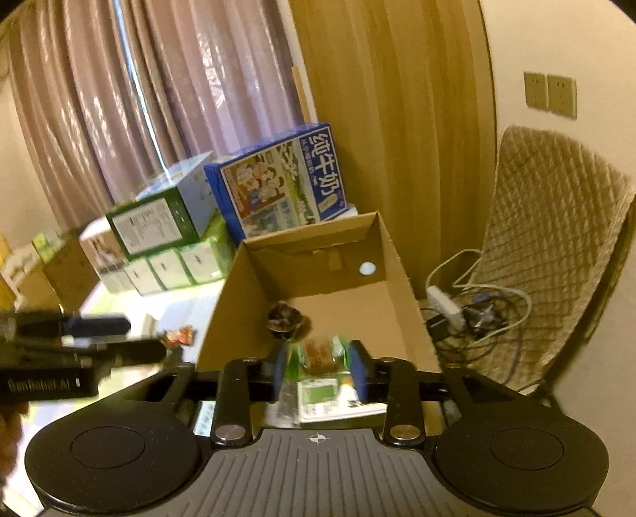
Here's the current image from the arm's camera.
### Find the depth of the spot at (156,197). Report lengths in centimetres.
50.4 centimetres

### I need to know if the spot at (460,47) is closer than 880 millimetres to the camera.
yes

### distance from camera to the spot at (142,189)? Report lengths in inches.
22.7 inches

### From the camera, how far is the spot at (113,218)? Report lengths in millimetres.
519 millimetres

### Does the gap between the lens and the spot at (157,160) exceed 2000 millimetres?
no

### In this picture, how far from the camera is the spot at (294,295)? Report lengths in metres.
0.509 metres

